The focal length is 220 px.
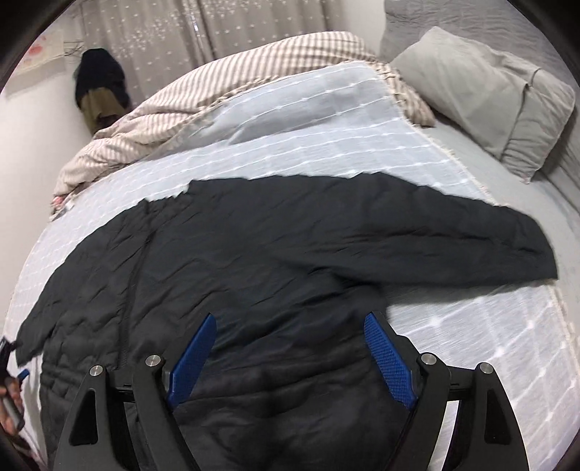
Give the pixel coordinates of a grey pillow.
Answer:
(482, 94)

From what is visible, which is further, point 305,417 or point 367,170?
point 367,170

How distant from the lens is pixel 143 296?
24.2cm

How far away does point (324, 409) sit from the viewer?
13.8 cm

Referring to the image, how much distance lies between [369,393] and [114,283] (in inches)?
14.25

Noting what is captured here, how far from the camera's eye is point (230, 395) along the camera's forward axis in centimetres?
15.1

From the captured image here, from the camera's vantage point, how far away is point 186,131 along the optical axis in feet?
1.835

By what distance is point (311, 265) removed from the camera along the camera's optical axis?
0.208m

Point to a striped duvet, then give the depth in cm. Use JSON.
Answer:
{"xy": [203, 97], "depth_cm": 52.2}

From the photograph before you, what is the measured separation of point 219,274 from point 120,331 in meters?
0.164

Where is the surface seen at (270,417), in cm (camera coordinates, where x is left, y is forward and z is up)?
(1.6, 13.8, -12.7)

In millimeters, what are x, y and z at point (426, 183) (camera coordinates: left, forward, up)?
(-237, 327, 121)

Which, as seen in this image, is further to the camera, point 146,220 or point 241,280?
point 146,220

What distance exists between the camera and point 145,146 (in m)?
0.611

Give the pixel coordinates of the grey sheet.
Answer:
(514, 202)

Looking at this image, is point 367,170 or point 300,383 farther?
point 367,170

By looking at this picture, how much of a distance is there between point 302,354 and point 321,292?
0.180 feet

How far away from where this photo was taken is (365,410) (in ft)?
0.429

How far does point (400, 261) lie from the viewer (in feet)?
0.641

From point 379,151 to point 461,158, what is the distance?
0.212 meters
